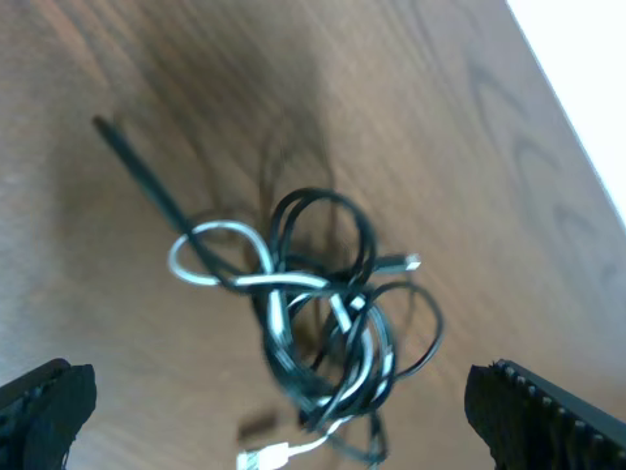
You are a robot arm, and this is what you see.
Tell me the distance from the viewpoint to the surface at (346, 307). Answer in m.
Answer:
roughly 0.247 m
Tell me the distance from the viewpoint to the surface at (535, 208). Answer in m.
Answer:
roughly 0.453 m
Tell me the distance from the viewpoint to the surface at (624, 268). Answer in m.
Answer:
roughly 0.587 m
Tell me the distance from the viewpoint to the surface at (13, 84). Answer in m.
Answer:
roughly 0.183 m
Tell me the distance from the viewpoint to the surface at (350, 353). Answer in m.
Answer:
roughly 0.247 m
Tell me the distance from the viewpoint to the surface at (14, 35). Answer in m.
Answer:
roughly 0.183 m
